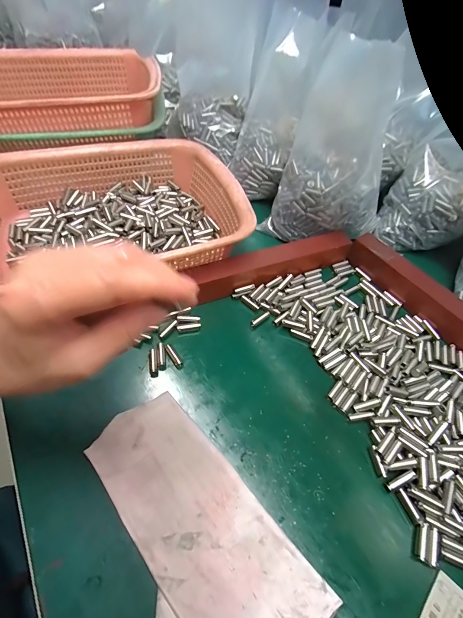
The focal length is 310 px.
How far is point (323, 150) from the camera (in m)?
0.303
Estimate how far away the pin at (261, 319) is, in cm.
34.1
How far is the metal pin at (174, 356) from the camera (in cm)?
30.5
